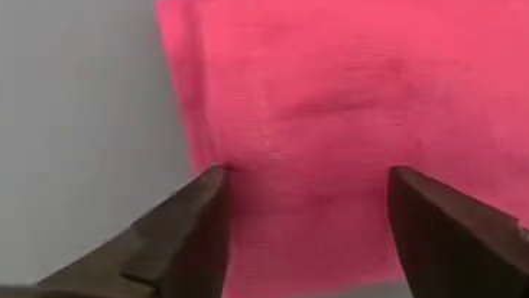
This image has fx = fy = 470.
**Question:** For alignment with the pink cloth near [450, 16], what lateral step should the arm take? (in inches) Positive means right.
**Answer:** +1.5

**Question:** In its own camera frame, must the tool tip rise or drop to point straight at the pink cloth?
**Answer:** up

